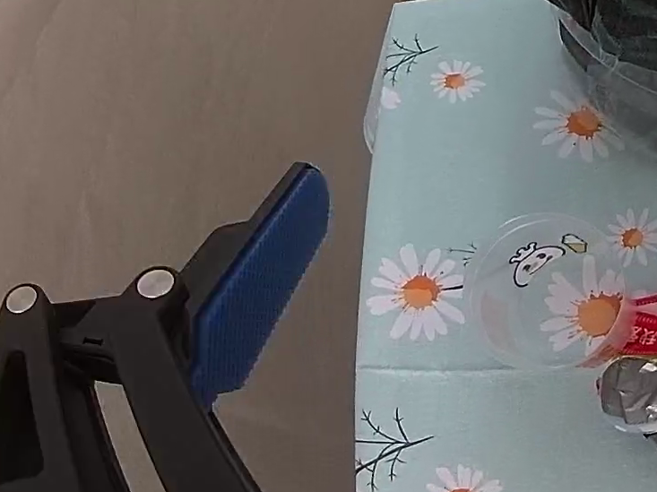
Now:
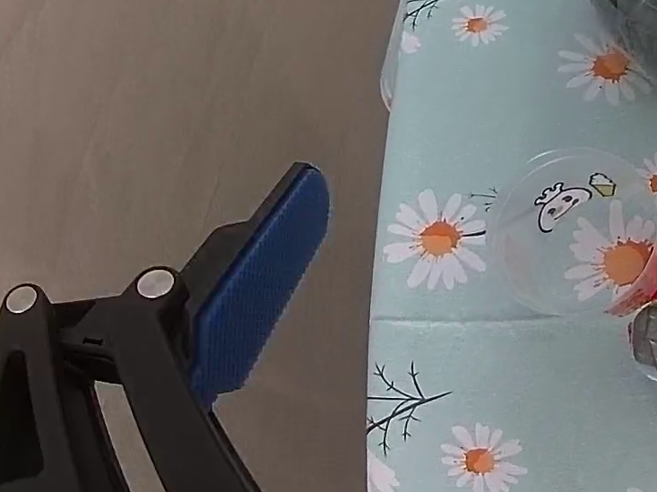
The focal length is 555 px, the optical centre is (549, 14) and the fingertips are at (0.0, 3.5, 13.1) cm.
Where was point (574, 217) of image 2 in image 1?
[548, 272]
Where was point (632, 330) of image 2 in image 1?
[601, 384]
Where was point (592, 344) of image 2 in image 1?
[566, 394]
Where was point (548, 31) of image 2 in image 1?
[524, 88]
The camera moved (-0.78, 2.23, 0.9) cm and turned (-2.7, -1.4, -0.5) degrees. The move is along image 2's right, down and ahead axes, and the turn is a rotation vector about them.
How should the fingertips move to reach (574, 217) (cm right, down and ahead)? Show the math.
Match in image 1: (548, 272)
Lens distortion: too large to triangulate
Depth ≈ 29.4 cm
Right of the camera ≈ 1.4 cm
Down from the camera ≈ 11.3 cm
From the fingertips = (right, down, depth) - fingertips = (1.4, 11.3, 29.4) - (0.0, 3.5, 13.1) = (1.4, 7.8, 16.3) cm
Would the fingertips close on that exact spot? no
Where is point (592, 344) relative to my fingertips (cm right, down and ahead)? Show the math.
Match in image 1: (566, 394)
Lens distortion: too large to triangulate
Depth ≈ 24.3 cm
Right of the camera ≈ 2.2 cm
Down from the camera ≈ 16.6 cm
From the fingertips = (right, down, depth) - fingertips = (2.2, 16.6, 24.3) - (0.0, 3.5, 13.1) = (2.2, 13.1, 11.2) cm
Would the fingertips close on that exact spot? no
